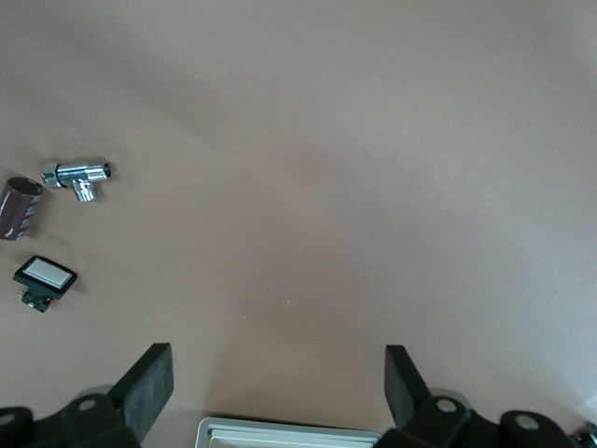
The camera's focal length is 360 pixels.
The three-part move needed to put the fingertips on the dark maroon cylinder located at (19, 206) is 27.0 cm to the left, 6.6 cm up and 19.7 cm forward.
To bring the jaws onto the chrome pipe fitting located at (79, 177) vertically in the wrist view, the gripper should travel 9.5 cm up.
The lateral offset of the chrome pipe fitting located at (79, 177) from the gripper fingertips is 20.8 cm to the left.
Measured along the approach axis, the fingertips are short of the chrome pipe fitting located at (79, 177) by 19.7 cm.
